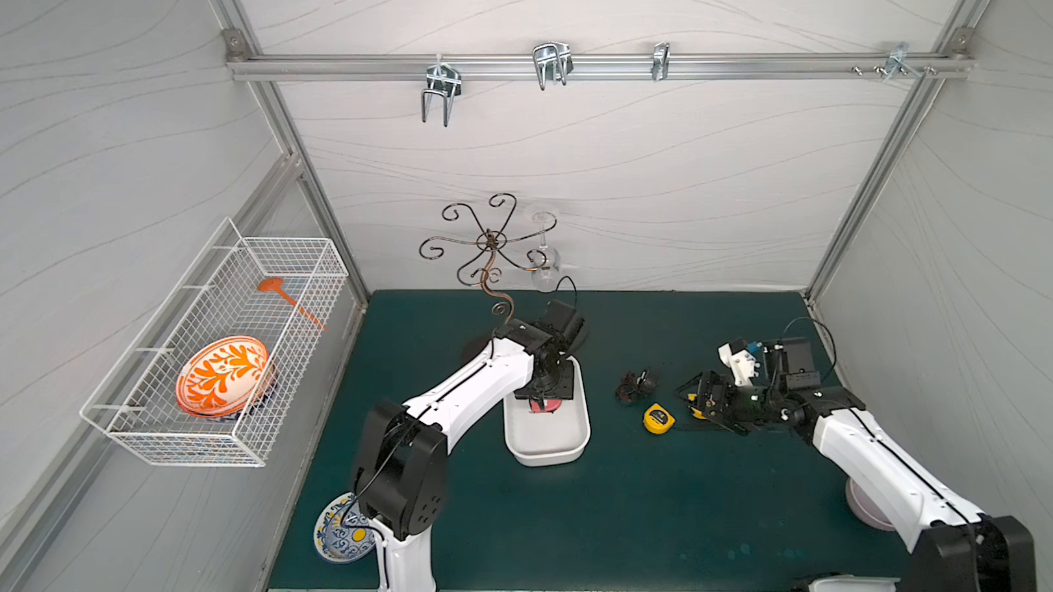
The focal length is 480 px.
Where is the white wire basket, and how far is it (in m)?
(215, 381), 0.643 m
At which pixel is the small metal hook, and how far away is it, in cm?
(660, 63), 80.1 cm
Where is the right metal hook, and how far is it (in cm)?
(899, 50), 78.0 cm
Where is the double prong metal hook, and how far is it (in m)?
(443, 78), 0.795 m
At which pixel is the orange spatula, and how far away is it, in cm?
(273, 284), 79.3 cm
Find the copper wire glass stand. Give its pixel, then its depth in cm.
(494, 244), 88.3 cm
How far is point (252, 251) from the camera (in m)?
0.780
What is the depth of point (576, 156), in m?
0.970
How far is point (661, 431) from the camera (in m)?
0.974
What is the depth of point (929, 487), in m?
0.475
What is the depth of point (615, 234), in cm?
114.0
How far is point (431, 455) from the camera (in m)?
0.474
